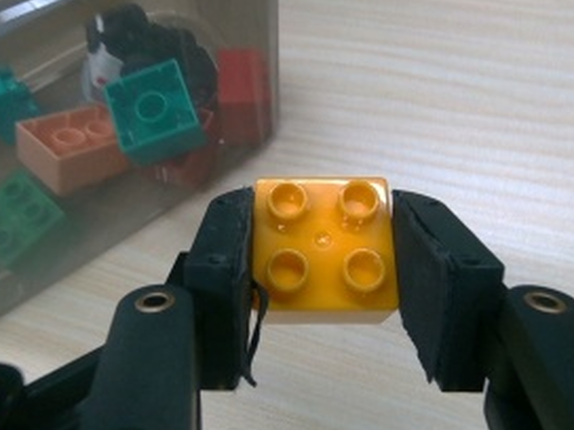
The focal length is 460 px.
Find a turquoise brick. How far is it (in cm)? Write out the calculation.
Pixel: (148, 102)
Edge pixels: (116, 129), (189, 101)
Size in pixels = sqrt((189 - 116)^2 + (129 - 101)^2) = 78 px
True size ≈ 2.7 cm
Distance from the camera = focal length * true size / size in pixels = 460 * 2.7 / 78 = 15.9 cm
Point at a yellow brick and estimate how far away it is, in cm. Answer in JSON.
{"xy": [323, 237], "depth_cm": 10.6}
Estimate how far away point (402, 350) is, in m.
0.180
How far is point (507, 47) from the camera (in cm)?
24.3
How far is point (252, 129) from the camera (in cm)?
20.7
